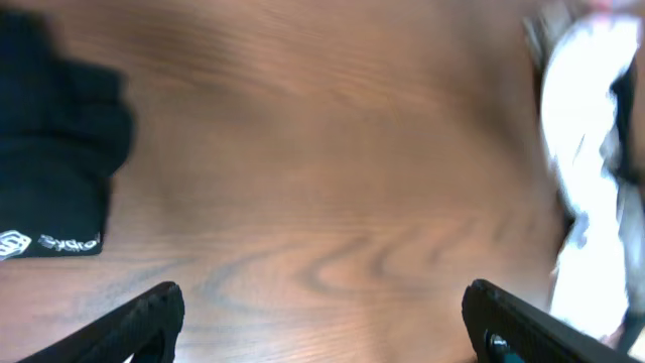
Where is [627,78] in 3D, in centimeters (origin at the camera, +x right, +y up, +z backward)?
(57.3, 19.6, -61.4)

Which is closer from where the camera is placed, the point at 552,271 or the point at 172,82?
the point at 172,82

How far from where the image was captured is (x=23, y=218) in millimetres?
241

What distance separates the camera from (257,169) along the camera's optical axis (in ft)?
1.239

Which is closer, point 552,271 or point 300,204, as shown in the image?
point 300,204

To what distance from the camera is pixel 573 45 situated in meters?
0.602

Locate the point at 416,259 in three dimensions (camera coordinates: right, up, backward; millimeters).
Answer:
(130, -110, -462)

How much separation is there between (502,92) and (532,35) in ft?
0.480

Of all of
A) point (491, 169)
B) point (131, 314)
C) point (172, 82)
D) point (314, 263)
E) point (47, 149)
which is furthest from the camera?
point (491, 169)

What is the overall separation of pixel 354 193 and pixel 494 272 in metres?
0.288

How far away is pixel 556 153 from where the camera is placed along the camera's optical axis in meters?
0.614

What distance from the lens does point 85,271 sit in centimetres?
29.4

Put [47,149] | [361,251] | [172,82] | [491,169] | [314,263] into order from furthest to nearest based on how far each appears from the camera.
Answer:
[491,169] → [361,251] → [314,263] → [172,82] → [47,149]

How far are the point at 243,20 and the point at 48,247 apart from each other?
0.307 metres

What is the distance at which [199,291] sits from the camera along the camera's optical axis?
33.4cm

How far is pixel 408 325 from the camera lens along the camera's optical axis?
17.34 inches

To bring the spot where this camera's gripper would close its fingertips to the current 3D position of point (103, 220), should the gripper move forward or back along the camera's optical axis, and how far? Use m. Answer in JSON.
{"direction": "forward", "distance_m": 0.190}

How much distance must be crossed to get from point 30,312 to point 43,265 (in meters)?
0.038

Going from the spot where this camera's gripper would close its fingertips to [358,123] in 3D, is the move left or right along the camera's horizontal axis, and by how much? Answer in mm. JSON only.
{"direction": "right", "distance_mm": 46}

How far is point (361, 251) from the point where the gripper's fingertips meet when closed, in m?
0.337

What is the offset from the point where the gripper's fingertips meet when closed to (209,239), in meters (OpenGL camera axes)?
(-0.121, -0.027, -0.249)

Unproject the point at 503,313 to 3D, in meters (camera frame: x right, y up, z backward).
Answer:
(0.041, -0.031, -0.075)

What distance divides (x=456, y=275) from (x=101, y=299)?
447 millimetres

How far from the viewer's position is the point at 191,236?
1.106ft

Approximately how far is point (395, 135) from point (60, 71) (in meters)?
0.386

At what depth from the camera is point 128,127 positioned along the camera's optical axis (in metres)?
0.311

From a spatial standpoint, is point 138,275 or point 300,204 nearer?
point 138,275
